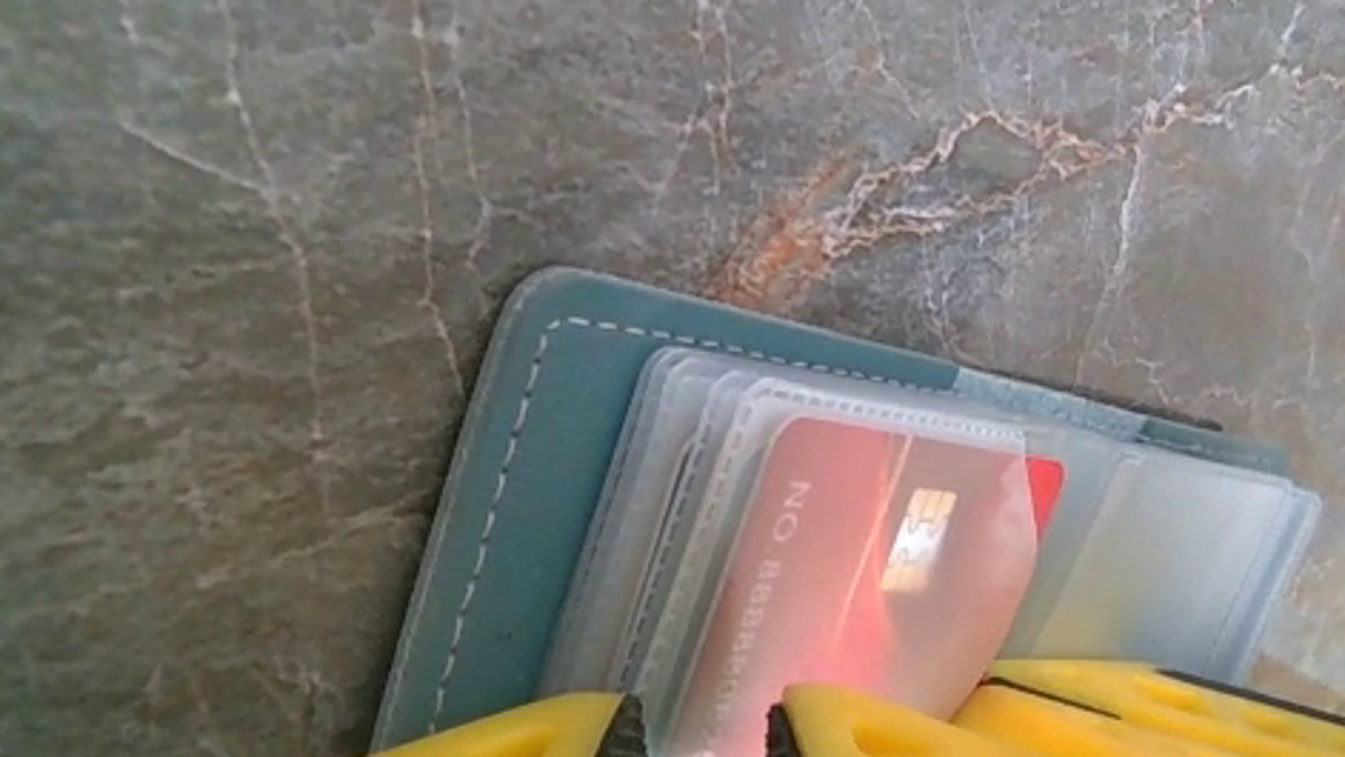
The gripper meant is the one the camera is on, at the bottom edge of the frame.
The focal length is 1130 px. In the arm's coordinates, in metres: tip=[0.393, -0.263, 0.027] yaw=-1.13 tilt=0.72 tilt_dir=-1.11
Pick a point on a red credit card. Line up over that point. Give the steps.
Red credit card: at (880, 547)
Where the gripper would land: (664, 710)
Error right in the picture ≈ 0.028 m
Error up in the picture ≈ 0.005 m
Picture right, in the arm's axes = (cos(yaw), sin(yaw)) = (cos(-1.13), sin(-1.13)) = (0.427, -0.904)
Picture up, in the arm's axes = (-sin(yaw), cos(yaw)) = (0.904, 0.427)
Move = error right × picture right + error up × picture up = 0.028 × (0.427, -0.904) + 0.005 × (0.904, 0.427) = (0.016, -0.023) m
Target = tip + move = (0.393, -0.263) + (0.016, -0.023) = (0.409, -0.286) m
Distance to move = √(0.016² + (-0.023)²) = 0.028 m
Lined up before the move (within 0.02 m)? 0.028 ≥ 0.02, so no
